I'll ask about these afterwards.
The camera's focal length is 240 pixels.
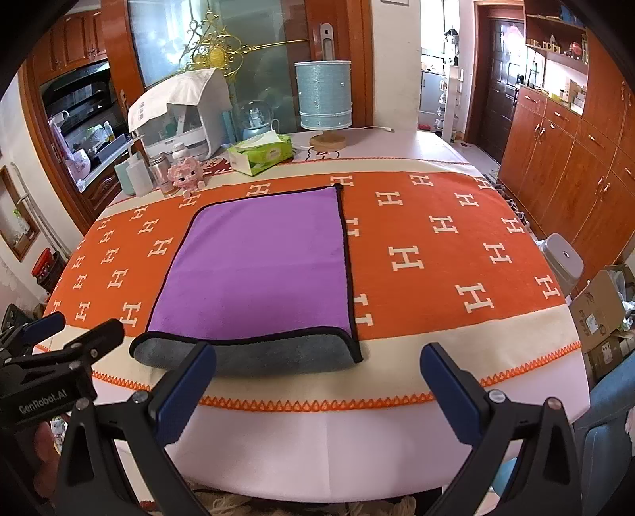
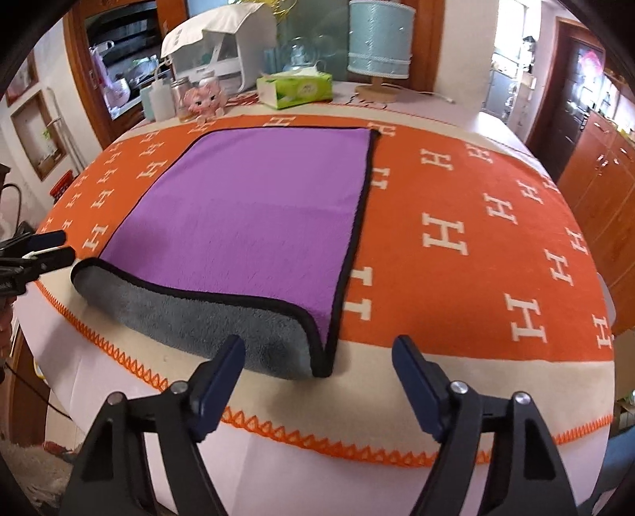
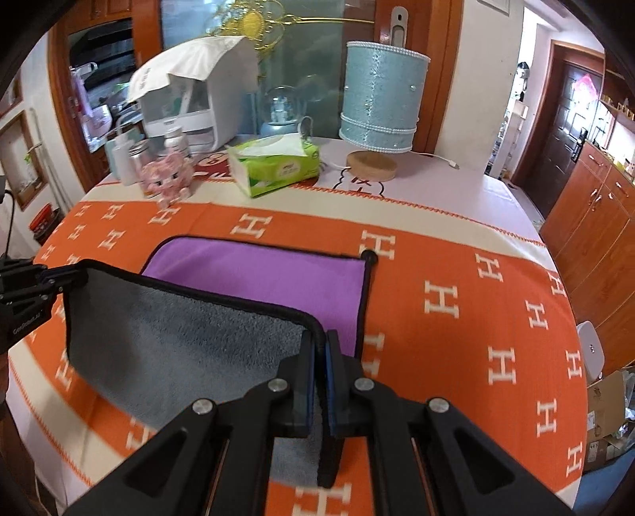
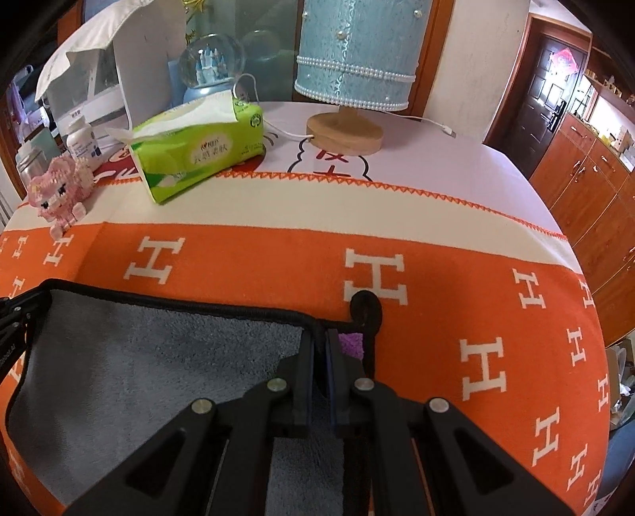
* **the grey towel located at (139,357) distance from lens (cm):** 10.9
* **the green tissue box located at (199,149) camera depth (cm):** 18.2
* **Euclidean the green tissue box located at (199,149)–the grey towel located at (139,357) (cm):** 17.9
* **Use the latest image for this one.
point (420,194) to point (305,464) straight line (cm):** 25.3
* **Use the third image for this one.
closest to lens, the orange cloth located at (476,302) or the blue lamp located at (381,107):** orange cloth
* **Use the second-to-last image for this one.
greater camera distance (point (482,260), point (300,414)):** point (482,260)
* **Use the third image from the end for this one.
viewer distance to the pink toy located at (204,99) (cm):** 36.5
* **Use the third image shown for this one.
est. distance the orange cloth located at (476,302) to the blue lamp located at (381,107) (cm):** 31.0
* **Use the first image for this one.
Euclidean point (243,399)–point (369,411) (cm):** 13.4
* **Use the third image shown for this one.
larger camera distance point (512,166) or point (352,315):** point (512,166)
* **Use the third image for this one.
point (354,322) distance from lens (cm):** 23.5
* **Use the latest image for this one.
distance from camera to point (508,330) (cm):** 15.3
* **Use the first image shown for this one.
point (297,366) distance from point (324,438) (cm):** 8.2
